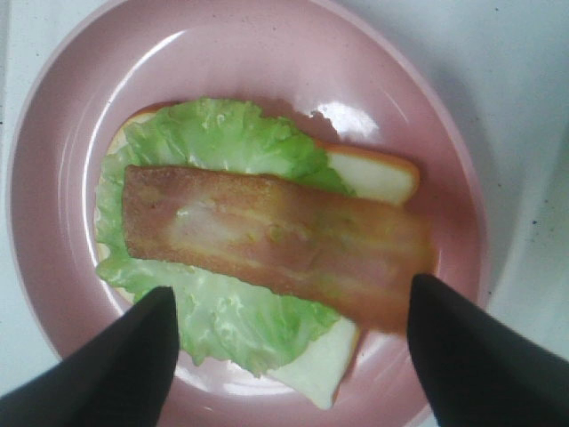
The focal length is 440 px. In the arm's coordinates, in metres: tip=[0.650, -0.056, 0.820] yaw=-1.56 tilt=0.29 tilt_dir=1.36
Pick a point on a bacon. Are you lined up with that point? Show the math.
Bacon: pixel (347, 253)
Where the gripper would land: (317, 244)
Error right in the image: about 0.010 m
Error up in the image: about -0.001 m
Image right, in the arm's axes = (cos(yaw), sin(yaw)) = (cos(-1.56), sin(-1.56)) = (0.011, -1.000)
Image up, in the arm's axes = (-sin(yaw), cos(yaw)) = (1.000, 0.011)
Move = error right * image right + error up * image up = 0.010 * (0.011, -1.000) + (-0.001) * (1.000, 0.011) = (-0.001, -0.010) m
New position = tip + move = (0.650, -0.056) + (-0.001, -0.010) = (0.649, -0.066) m
Distance to move = sqrt((-0.001)^2 + (-0.010)^2) = 0.010 m
Lined up (within 0.02 m)? 0.010 < 0.02, so yes
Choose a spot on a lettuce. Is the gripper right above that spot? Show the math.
Lettuce: pixel (232, 319)
Where the gripper would land: (317, 244)
Error right in the image: about -0.035 m
Error up in the image: about -0.038 m
Image right, in the arm's axes = (cos(yaw), sin(yaw)) = (cos(-1.56), sin(-1.56)) = (0.011, -1.000)
Image up, in the arm's axes = (-sin(yaw), cos(yaw)) = (1.000, 0.011)
Move = error right * image right + error up * image up = -0.035 * (0.011, -1.000) + (-0.038) * (1.000, 0.011) = (-0.038, 0.035) m
New position = tip + move = (0.650, -0.056) + (-0.038, 0.035) = (0.612, -0.021) m
Distance to move = sqrt((-0.038)^2 + 0.035^2) = 0.052 m
Lined up (within 0.02 m)? 0.052 >= 0.02, so no
